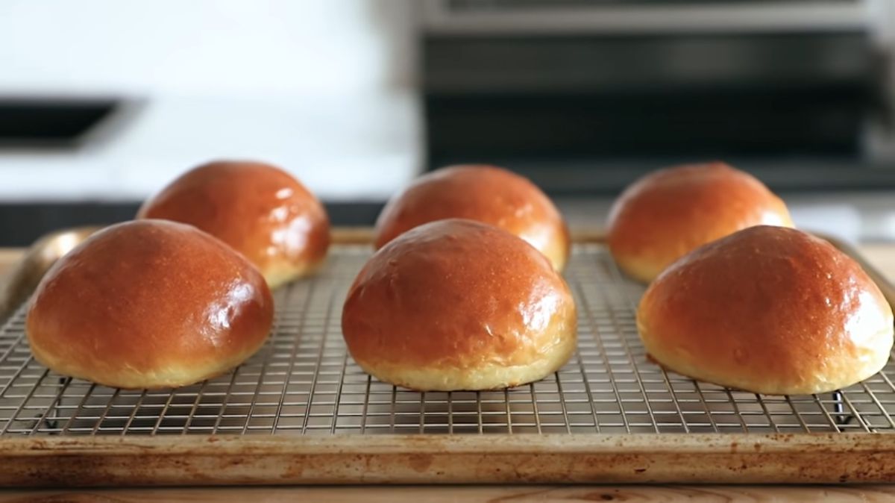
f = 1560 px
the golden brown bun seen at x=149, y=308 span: 4 in
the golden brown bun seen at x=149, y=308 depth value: 26 in
